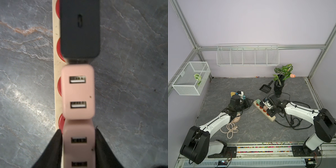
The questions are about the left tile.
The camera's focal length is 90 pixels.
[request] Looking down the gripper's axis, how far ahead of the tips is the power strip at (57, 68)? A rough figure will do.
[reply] 6 cm.
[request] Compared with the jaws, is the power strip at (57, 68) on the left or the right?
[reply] Left.
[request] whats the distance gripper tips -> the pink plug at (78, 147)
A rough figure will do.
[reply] 2 cm.
